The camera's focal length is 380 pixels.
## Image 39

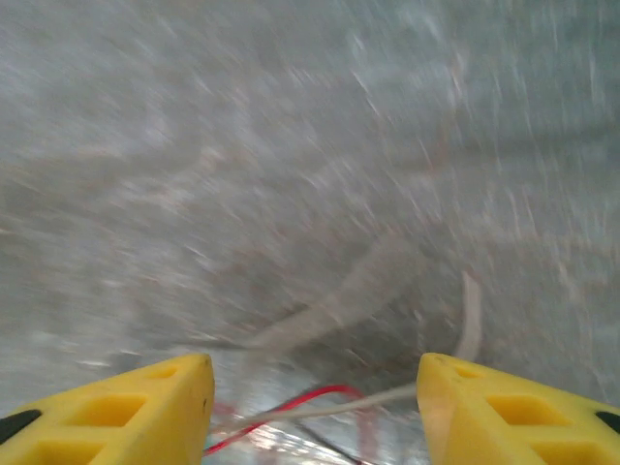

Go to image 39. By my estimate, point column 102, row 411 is 0.071 meters from the camera.
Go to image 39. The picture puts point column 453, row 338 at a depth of 0.115 meters.
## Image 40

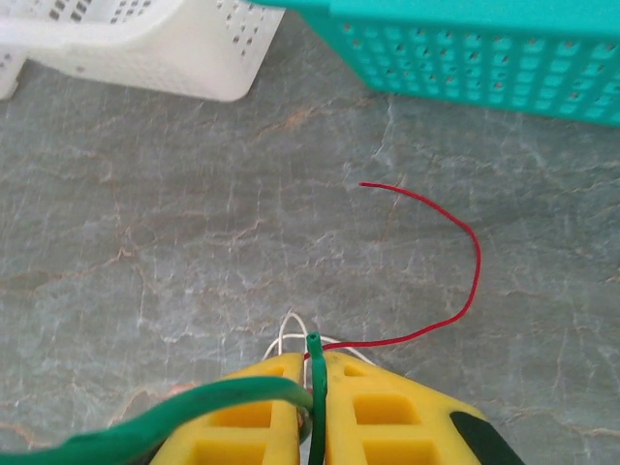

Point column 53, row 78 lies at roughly 0.351 meters from the camera.
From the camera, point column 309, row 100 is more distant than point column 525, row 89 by 0.079 meters.
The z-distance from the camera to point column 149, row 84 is 0.274 meters.
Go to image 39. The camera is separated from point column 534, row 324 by 0.110 meters.
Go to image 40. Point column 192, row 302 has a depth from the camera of 0.233 meters.
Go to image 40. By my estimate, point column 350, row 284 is 0.204 meters from the camera.
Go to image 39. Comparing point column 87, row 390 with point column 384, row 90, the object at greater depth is point column 384, row 90.
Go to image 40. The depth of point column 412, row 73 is 0.192 meters.
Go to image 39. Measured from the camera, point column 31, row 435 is 0.058 meters away.
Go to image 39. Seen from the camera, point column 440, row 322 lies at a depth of 0.116 meters.
